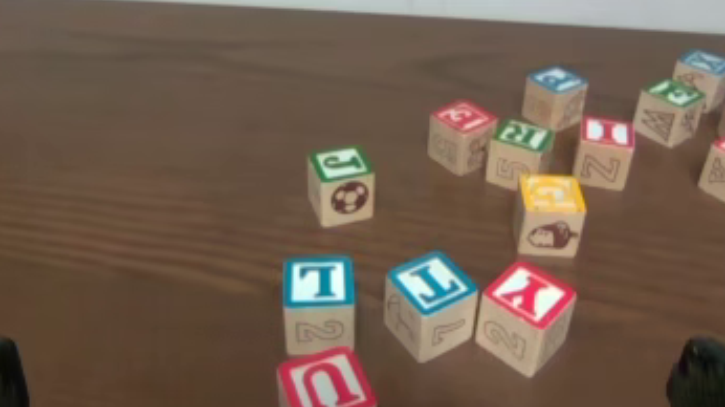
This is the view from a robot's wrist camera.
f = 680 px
forward distance from the fingertips along the gripper's axis to the block @ (526, 313) = 14.9 centimetres.
the block @ (526, 313) left or right of hand = Right.
